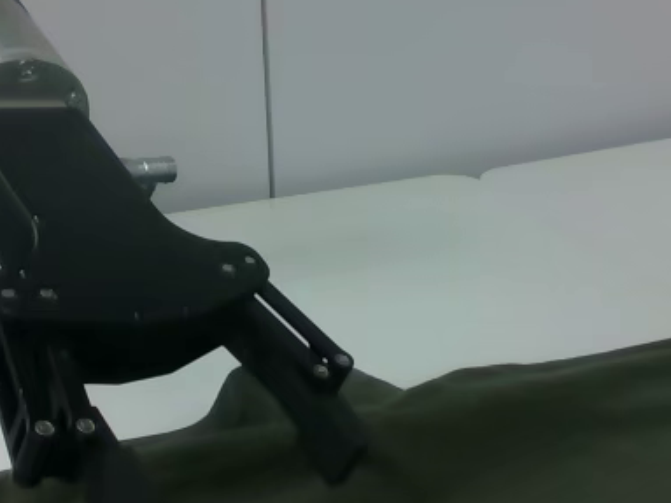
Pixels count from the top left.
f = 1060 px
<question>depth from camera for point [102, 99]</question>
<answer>78.0 centimetres</answer>
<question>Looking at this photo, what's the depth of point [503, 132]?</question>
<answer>90.1 centimetres</answer>
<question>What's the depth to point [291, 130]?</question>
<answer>83.8 centimetres</answer>
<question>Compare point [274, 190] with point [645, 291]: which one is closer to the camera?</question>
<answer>point [645, 291]</answer>
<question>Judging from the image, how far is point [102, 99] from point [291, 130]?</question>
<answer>15.0 centimetres</answer>
